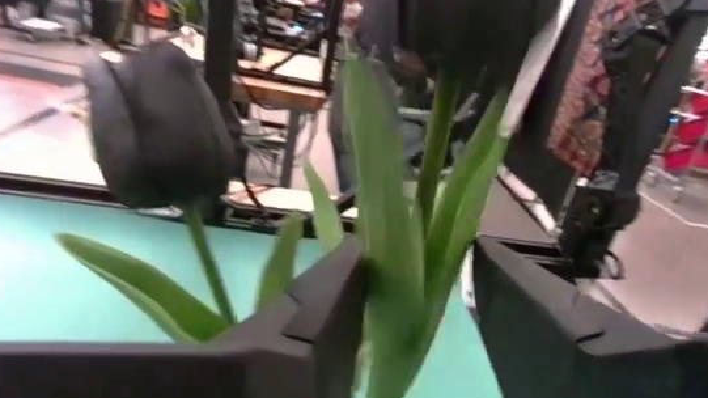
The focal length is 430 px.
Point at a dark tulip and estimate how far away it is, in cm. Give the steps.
Pixel: (162, 142)
Opposite edges: (140, 51), (178, 206)
Apparent span = sqrt((178 - 140)**2 + (206 - 51)**2) = 160 px
Real span ~ 4.2 cm
Distance from the camera = focal length * real span / apparent span = 430 * 4.2 / 160 = 11.3 cm
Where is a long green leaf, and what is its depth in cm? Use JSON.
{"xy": [174, 308], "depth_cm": 13.3}
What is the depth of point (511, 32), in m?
0.100
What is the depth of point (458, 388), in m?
0.438
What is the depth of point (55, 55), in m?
4.233
